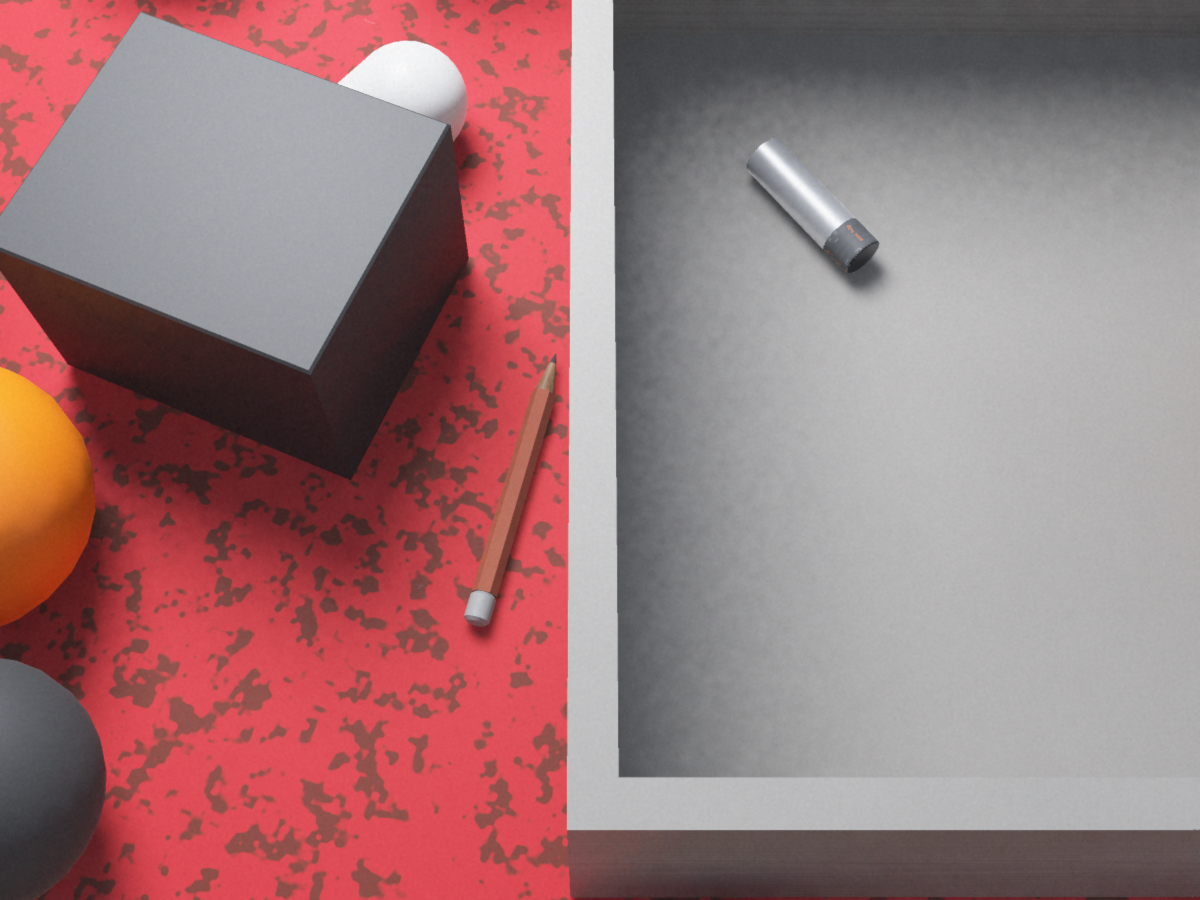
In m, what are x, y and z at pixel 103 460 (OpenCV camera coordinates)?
(-0.152, 0.003, 0.445)

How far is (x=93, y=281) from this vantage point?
0.385m

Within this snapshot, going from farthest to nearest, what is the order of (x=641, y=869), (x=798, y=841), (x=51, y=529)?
(x=51, y=529) → (x=641, y=869) → (x=798, y=841)

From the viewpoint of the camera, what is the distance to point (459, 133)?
494 mm

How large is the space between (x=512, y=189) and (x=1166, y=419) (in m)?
0.222

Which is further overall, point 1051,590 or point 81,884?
point 1051,590

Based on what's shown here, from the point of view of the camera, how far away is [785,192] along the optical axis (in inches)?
18.47

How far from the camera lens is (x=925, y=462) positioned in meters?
0.445

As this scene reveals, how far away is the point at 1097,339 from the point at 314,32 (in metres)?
0.286

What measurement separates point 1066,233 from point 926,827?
0.841 feet

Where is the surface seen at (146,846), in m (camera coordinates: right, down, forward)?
(-0.125, 0.109, 0.400)

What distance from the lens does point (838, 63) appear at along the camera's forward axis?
0.504m

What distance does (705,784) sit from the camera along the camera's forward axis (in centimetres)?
28.9

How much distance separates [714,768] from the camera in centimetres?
40.7

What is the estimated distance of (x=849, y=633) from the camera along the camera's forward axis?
1.388 ft

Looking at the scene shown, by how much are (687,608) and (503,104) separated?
0.623ft

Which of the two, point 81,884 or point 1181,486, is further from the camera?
point 1181,486
